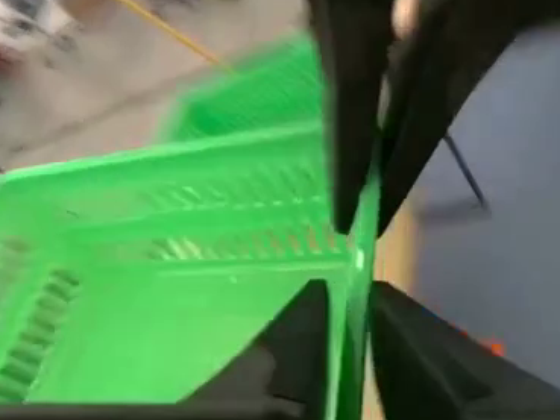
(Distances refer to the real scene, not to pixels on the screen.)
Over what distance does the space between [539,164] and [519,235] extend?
6.8cm

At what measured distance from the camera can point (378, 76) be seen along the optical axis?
118 mm

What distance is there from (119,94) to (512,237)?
12.884 feet

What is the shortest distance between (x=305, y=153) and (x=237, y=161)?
26 mm

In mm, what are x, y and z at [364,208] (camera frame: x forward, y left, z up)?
(124, -22, 0)

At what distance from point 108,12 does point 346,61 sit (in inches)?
233.13

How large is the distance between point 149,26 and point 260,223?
4.753m

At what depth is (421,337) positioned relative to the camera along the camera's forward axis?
0.244 ft

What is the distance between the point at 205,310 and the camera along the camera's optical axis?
203 millimetres

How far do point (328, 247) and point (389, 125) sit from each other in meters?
0.077

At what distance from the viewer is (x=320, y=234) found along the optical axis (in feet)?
0.631

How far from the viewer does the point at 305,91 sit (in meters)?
0.365

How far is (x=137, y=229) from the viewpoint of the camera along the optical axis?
218 mm

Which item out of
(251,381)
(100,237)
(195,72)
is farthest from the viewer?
(195,72)

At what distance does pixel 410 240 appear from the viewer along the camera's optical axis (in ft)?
1.395

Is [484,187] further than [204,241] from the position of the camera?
Yes

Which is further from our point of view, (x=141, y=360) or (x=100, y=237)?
(x=100, y=237)

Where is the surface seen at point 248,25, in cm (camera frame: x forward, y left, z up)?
(325.3, 20.5, 121.2)

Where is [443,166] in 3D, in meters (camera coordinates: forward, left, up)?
(0.453, -0.153, 0.041)

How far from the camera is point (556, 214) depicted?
360 mm

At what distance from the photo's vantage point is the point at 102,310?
8.83 inches

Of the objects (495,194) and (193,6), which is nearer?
(495,194)

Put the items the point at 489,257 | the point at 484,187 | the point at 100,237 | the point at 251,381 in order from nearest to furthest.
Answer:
1. the point at 251,381
2. the point at 100,237
3. the point at 489,257
4. the point at 484,187
